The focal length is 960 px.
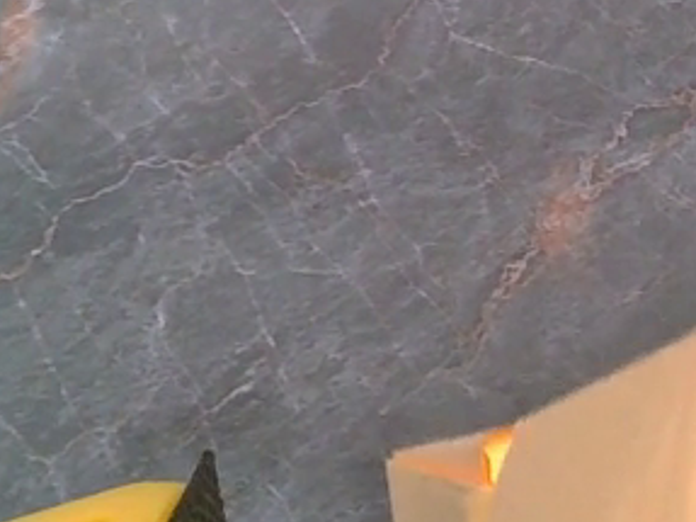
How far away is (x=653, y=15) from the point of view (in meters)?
0.205

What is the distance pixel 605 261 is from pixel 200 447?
3.41 inches

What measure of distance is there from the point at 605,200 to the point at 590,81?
2.7cm

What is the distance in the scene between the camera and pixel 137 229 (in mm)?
181

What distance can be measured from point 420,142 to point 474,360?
1.76 inches

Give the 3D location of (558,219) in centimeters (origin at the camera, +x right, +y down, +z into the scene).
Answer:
(4.3, -0.8, 19.3)

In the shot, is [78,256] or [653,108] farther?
[653,108]

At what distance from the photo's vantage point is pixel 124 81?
0.186 meters

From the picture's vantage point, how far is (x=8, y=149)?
0.181 metres

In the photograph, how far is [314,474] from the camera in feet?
0.581

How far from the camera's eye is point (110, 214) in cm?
18.1

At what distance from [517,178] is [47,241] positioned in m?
0.091

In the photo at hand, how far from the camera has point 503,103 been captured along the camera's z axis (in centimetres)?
19.6

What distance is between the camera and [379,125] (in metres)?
0.192

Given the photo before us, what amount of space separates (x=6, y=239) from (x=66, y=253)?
1.1 centimetres

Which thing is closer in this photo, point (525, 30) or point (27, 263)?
point (27, 263)

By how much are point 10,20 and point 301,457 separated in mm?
100

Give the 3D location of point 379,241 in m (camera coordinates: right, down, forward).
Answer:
(0.006, -0.004, 0.187)

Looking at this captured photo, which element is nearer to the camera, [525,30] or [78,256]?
[78,256]

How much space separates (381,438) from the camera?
0.180 m

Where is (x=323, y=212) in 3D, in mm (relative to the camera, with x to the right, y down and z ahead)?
(-4, -10, 187)
